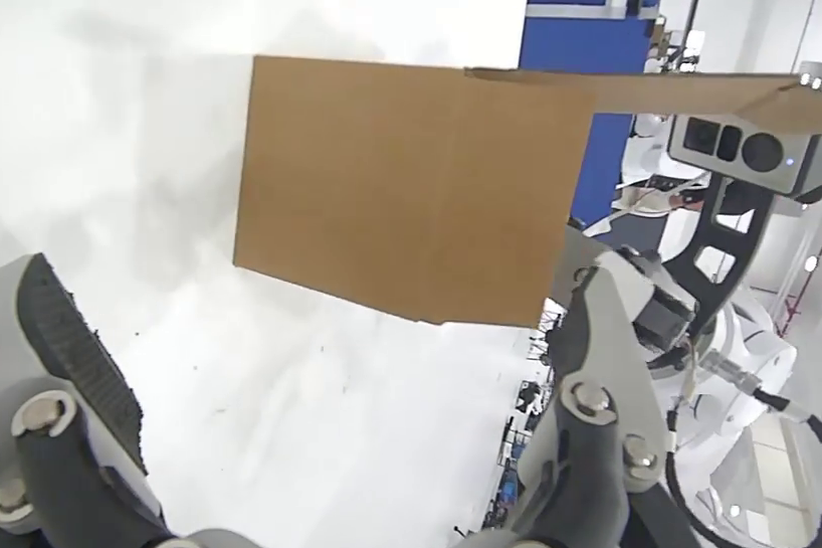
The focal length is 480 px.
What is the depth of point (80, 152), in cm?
12.5
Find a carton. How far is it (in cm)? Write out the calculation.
Position in the image: (401, 204)
Edge pixels: (548, 283), (556, 72)
Span in pixels = √((556 - 548)² + (283 - 72)²) = 211 px
Real span ≈ 6.4 cm
Depth = focal length × real span / span in pixels = 480 × 6.4 / 211 = 14.6 cm
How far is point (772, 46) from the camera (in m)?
5.39
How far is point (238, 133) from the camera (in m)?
0.18
